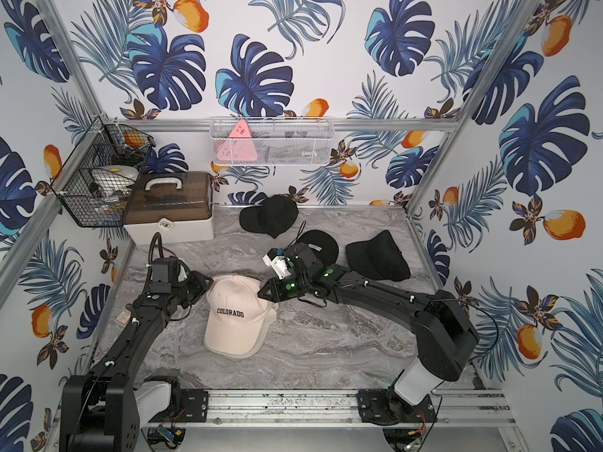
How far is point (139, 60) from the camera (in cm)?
80.3
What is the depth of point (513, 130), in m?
0.754
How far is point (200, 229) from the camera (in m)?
1.027
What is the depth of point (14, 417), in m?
0.616
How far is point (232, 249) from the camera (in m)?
1.096
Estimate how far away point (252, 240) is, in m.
1.131
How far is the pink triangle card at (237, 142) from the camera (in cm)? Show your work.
Edges: (237, 123), (237, 162)
Actual span ≈ 11.9 cm
Span in pixels = 162 − 123 = 39 px
Focal length ≈ 280 px
Depth = focal length × actual span ÷ span in pixels = 280 × 11.9 ÷ 39 = 85.4 cm
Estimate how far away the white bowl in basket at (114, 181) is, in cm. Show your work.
Edges: (93, 181), (135, 181)
Actual span ≈ 12.3 cm
Span in pixels = 135 − 93 = 42 px
Depth = focal length × actual span ÷ span in pixels = 280 × 12.3 ÷ 42 = 82.0 cm
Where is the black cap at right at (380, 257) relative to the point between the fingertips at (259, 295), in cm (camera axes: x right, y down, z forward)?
44.0, -9.8, 20.1
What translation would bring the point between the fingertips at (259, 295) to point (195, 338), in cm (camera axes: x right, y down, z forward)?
-20.3, 14.6, 5.4
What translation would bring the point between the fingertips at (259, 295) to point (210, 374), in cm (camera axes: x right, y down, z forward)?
-14.2, 22.8, -1.1
